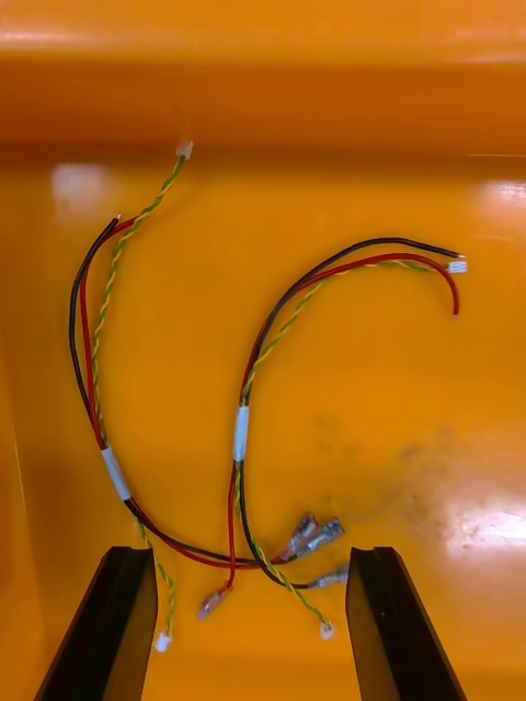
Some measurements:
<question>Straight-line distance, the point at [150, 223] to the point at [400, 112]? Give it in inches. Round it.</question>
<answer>Just about 3 inches.</answer>
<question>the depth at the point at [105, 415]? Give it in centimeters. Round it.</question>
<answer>The point at [105, 415] sits about 17 centimeters away.</answer>
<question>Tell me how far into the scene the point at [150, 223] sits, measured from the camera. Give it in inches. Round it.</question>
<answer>Close to 6 inches.</answer>
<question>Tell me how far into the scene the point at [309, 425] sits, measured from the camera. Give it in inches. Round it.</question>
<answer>About 7 inches.</answer>
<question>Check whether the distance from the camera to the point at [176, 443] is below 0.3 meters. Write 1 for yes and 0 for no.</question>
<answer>1</answer>
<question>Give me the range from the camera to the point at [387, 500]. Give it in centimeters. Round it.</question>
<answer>Roughly 18 centimeters.</answer>
